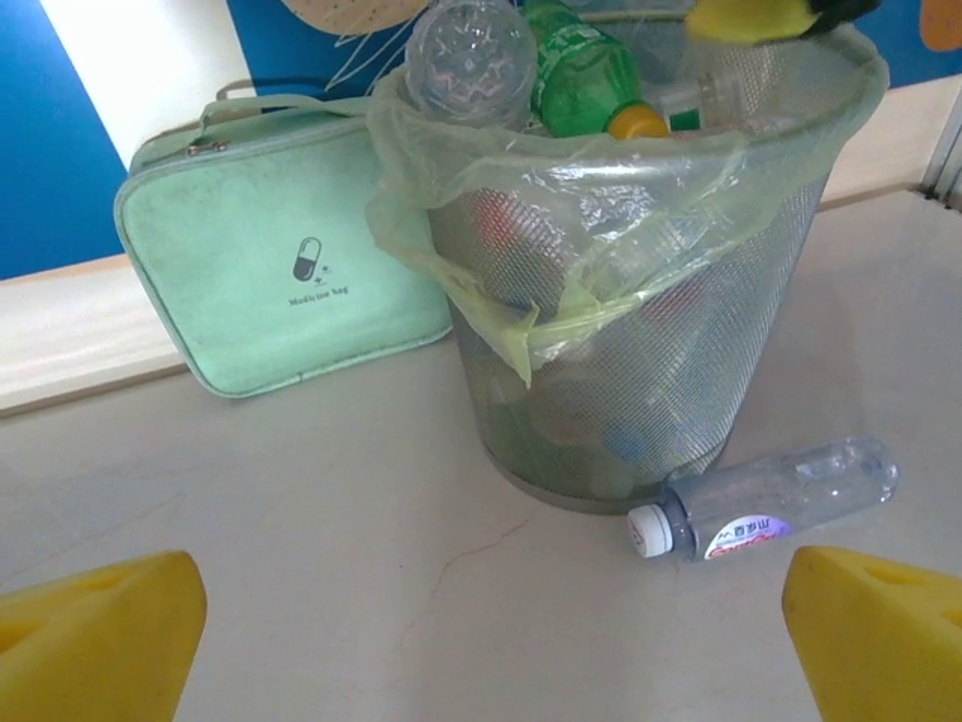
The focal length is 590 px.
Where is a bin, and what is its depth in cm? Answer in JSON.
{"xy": [612, 274], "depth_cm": 27.8}
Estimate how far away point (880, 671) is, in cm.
7.2
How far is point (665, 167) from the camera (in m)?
0.235
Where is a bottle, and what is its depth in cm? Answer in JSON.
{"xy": [713, 515], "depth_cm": 38.0}
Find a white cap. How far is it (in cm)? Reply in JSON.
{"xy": [650, 525], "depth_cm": 38.4}
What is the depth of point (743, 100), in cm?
39.9
